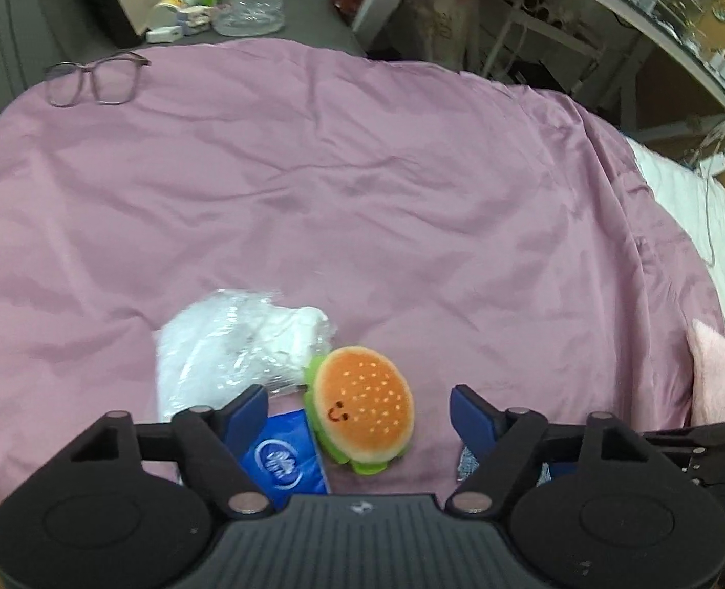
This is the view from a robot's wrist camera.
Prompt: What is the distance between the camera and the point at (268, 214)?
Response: It's about 25.8 centimeters away.

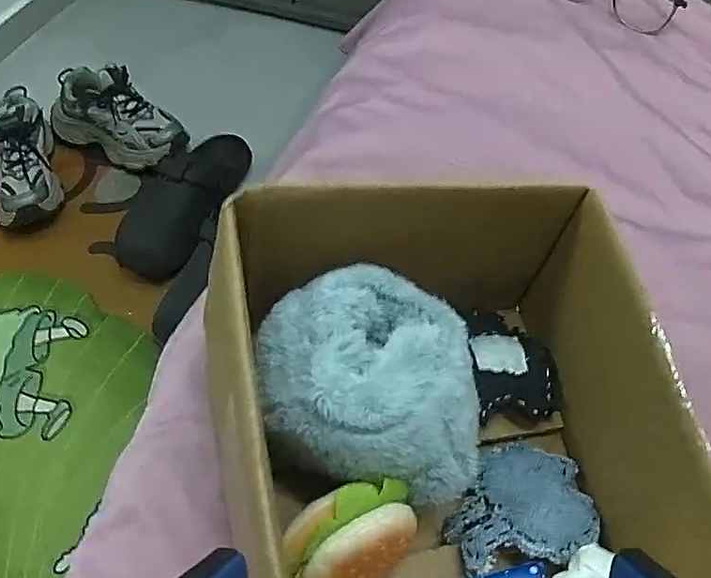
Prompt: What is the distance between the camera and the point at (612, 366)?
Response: It's about 27.8 centimeters away.

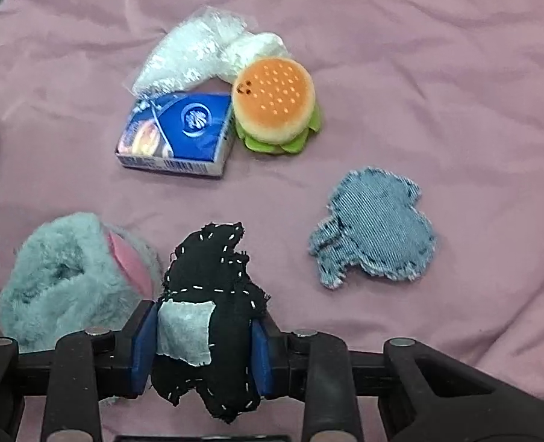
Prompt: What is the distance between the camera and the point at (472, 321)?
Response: It's about 20.9 centimeters away.

